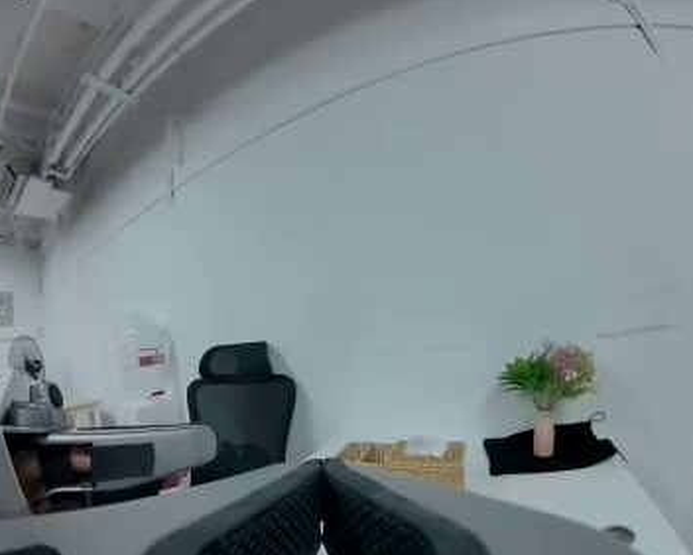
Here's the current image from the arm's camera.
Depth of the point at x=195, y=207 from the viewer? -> about 1.56 meters
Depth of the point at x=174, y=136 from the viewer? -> about 1.74 meters
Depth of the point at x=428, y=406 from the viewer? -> about 0.92 meters
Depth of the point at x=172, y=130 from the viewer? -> about 1.75 meters
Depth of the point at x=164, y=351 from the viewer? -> about 1.53 meters
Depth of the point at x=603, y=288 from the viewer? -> about 0.74 meters
